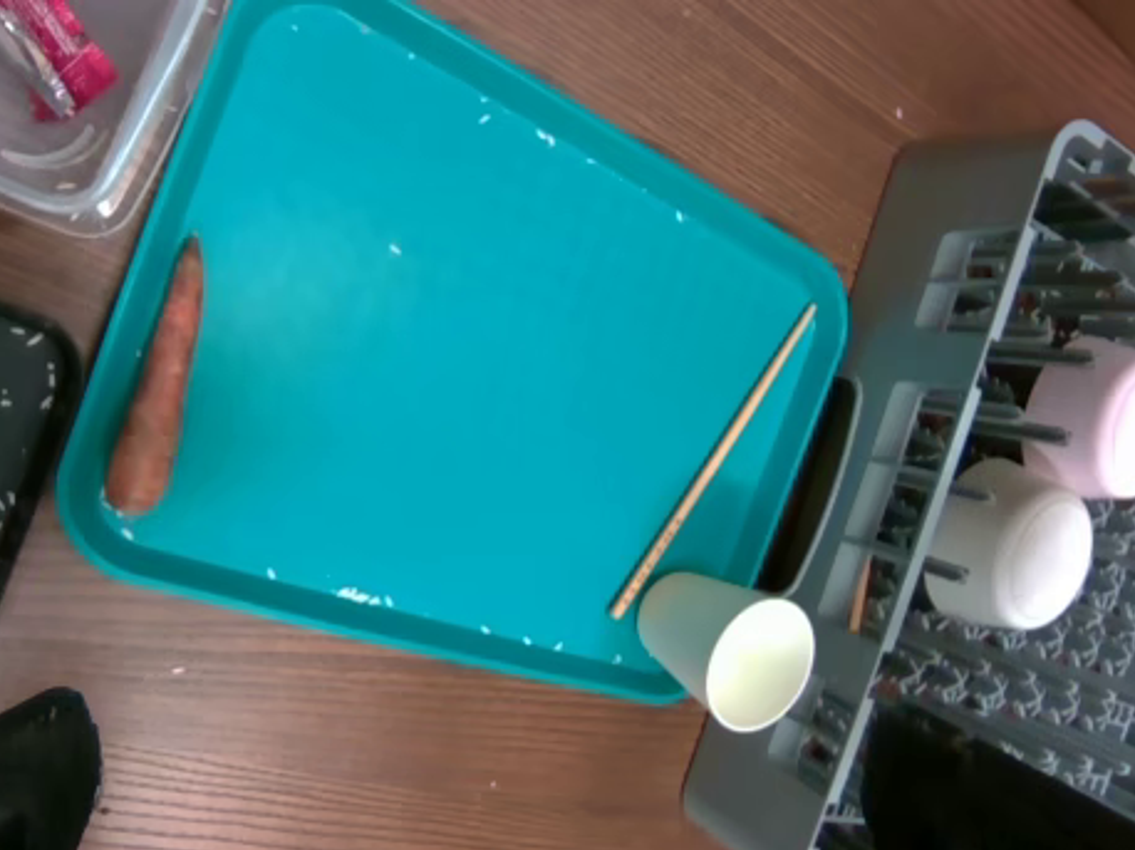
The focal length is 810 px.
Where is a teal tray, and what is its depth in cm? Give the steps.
Pixel: (506, 306)
Edges: (363, 637), (565, 99)
Apparent size = sqrt((565 - 363)^2 + (637 - 99)^2) = 575 px
True size: about 30.3 cm
Depth = focal length * true size / apparent size = 810 * 30.3 / 575 = 42.7 cm
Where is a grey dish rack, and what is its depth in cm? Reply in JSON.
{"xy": [952, 298], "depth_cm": 47.8}
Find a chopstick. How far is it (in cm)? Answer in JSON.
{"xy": [796, 333], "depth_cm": 52.1}
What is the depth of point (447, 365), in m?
0.431
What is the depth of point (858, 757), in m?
0.476
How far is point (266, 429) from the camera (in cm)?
39.9
